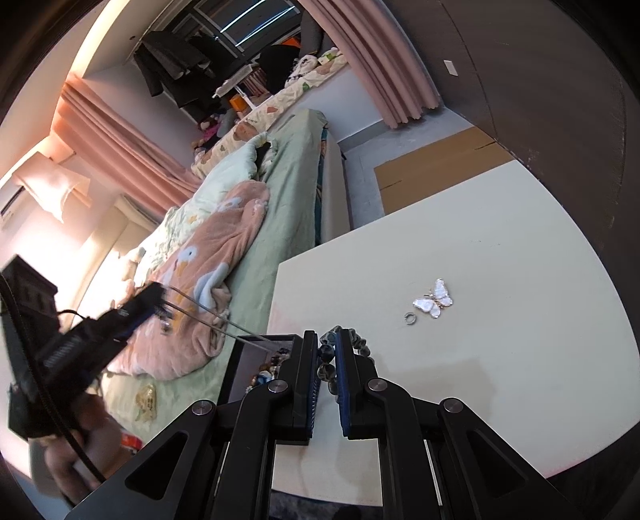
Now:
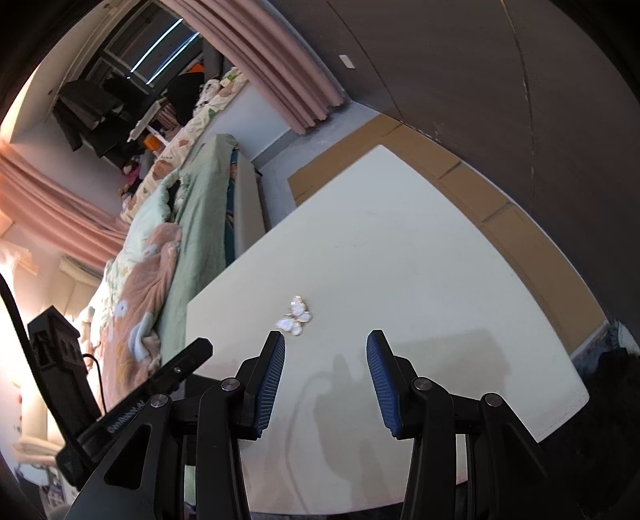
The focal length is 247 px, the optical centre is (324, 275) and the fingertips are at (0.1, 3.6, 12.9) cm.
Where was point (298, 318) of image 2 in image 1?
[439, 301]
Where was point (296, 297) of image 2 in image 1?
[438, 281]
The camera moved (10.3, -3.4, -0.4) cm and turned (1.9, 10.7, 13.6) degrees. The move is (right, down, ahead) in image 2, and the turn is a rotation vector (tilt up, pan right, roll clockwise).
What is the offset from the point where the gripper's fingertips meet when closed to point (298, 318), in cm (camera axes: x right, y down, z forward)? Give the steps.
In image 1: (439, 301)
Lens distortion: too large to triangulate
Estimated depth ≈ 25.3 cm
Right of the camera = (x − centre x) × depth / focal length = (298 − 324) × 25.3 / 247 = -2.7 cm
Down from the camera = (y − centre y) × depth / focal length = (318 − 275) × 25.3 / 247 = 4.4 cm
From the fingertips = (right, down, depth) − fingertips = (-2.7, 4.4, 25.3) − (0.1, 3.6, 12.9) = (-2.8, 0.8, 12.4) cm
Between the fingers? no
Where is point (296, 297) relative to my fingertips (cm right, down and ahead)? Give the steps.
In image 1: (438, 281)
Lens distortion: too large to triangulate
Estimated depth ≈ 25.8 cm
Right of the camera = (x − centre x) × depth / focal length = (296 − 324) × 25.8 / 247 = -2.9 cm
Down from the camera = (y − centre y) × depth / focal length = (297 − 275) × 25.8 / 247 = 2.3 cm
From the fingertips = (right, down, depth) − fingertips = (-2.9, 2.3, 25.8) − (0.1, 3.6, 12.9) = (-3.0, -1.3, 12.9) cm
Between the fingers? no
